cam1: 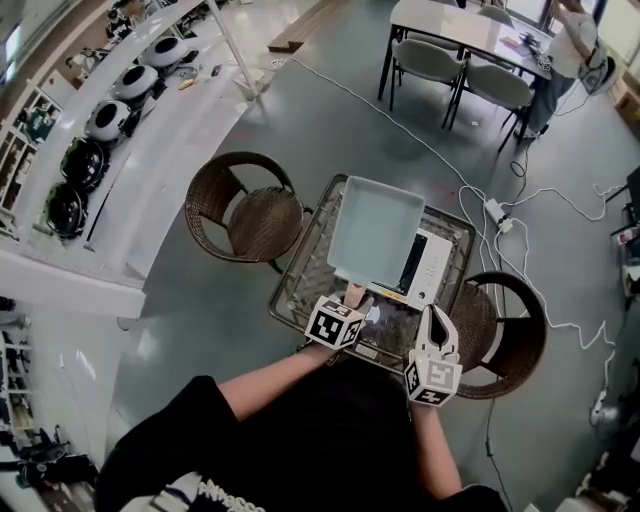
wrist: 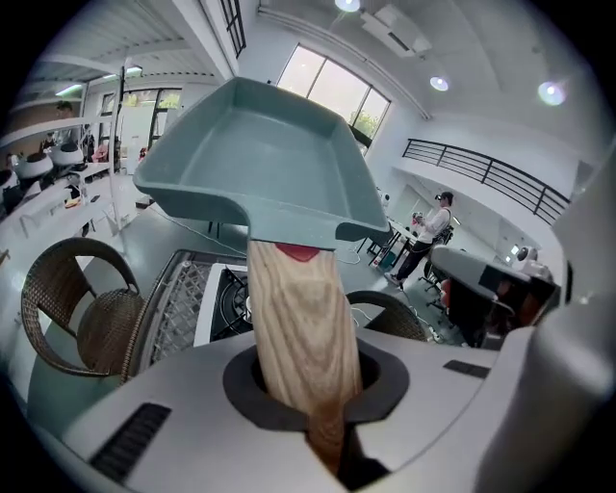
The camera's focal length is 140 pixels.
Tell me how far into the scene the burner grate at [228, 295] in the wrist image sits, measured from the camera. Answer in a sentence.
The burner grate at [228, 295] in the wrist image has a depth from the camera of 1 foot.
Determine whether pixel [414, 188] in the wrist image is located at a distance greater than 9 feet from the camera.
Yes.
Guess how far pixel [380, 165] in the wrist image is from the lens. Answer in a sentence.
In camera coordinates, pixel [380, 165] in the wrist image has a depth of 15 feet.
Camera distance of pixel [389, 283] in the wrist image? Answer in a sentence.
In camera coordinates, pixel [389, 283] in the wrist image has a depth of 7 feet.
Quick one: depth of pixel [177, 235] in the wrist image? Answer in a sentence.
Seen from the camera, pixel [177, 235] in the wrist image lies at a depth of 4 feet.
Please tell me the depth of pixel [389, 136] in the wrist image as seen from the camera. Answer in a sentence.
Pixel [389, 136] in the wrist image is at a depth of 13 feet.
